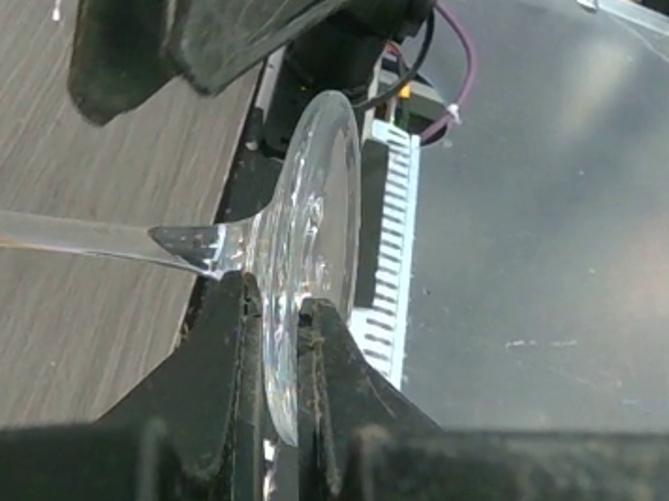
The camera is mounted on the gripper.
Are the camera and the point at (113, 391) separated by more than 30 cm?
Yes
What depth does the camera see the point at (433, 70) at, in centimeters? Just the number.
68
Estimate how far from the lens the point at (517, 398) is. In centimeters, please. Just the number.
52
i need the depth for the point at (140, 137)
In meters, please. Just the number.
0.53
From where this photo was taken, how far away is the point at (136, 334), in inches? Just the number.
18
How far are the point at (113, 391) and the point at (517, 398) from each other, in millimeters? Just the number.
247
